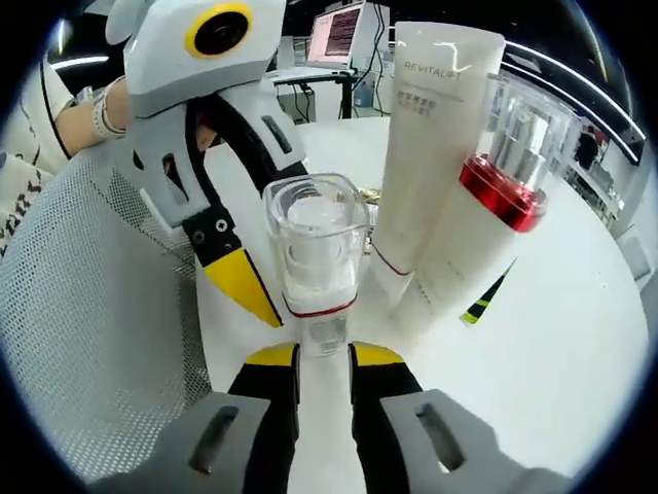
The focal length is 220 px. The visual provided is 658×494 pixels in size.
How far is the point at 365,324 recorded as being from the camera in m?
0.156

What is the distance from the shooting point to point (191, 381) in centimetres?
15.1

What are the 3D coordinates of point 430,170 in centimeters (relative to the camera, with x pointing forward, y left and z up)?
(9.1, -5.0, 3.7)

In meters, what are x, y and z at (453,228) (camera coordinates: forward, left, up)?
(0.083, -0.056, 0.008)

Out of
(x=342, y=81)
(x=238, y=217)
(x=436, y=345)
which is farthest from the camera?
(x=342, y=81)

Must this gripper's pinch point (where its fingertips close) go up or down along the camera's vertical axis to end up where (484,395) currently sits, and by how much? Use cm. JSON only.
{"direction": "down", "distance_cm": 5.9}

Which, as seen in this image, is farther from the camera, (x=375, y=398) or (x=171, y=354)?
(x=171, y=354)

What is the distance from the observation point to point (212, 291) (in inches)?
6.90

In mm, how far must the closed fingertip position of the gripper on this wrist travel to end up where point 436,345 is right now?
77

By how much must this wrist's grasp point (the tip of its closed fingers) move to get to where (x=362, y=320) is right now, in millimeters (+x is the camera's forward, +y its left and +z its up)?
(31, -16, 0)

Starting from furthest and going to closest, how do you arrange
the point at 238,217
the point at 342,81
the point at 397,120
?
the point at 342,81 → the point at 238,217 → the point at 397,120

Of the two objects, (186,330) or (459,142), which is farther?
(186,330)

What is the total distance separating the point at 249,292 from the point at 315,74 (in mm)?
575

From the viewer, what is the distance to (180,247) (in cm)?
22.2

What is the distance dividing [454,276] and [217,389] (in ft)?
0.551

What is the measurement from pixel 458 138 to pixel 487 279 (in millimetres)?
64

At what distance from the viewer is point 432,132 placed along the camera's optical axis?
8.1 cm

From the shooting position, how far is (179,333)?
171mm

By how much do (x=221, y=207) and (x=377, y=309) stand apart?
13.4 centimetres

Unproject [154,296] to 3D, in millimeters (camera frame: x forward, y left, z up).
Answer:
(174, 182, -52)

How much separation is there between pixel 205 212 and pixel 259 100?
71 mm

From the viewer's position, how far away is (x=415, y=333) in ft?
0.451

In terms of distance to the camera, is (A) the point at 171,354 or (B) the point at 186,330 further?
(B) the point at 186,330

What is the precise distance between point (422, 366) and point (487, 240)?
0.361 feet

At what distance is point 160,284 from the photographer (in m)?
0.186

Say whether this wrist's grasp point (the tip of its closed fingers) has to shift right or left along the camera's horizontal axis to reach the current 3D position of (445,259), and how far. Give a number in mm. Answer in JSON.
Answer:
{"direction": "right", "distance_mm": 45}

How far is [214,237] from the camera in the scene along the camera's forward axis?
0.285ft
